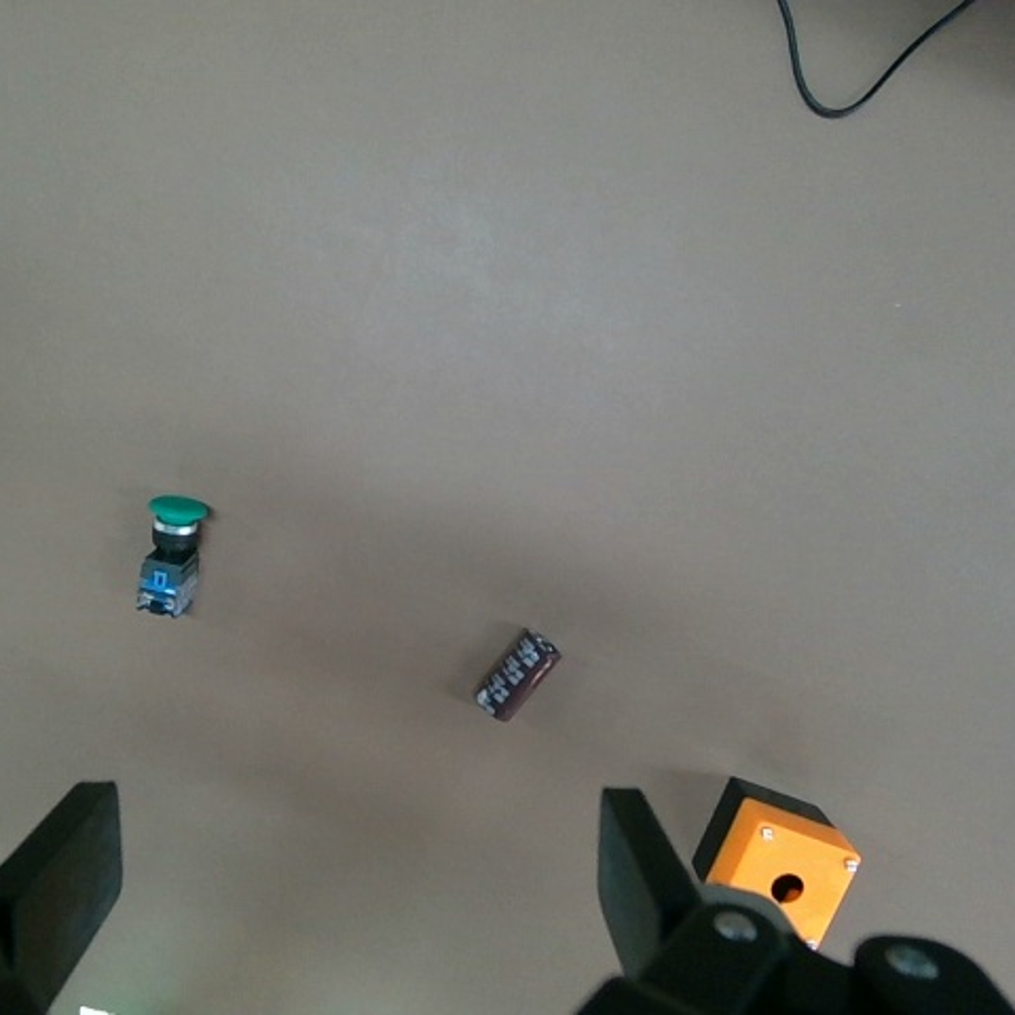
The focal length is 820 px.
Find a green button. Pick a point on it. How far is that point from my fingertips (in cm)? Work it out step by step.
Where the fingertips would meet: at (368, 808), depth ≈ 16.4 cm
Green button: at (174, 508), depth ≈ 55.3 cm
Ahead = object depth - fingertip depth = 55.3 - 16.4 = 38.9 cm
Right of the fingertips ≈ -15.7 cm
Down from the fingertips ≈ -6.1 cm
Distance = √(ahead² + right² + down²) = √(38.9² + (-15.7)² + (-6.1)²) = 42.4 cm
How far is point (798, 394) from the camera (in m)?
0.549
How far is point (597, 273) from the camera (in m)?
0.543
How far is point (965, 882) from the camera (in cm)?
59.8
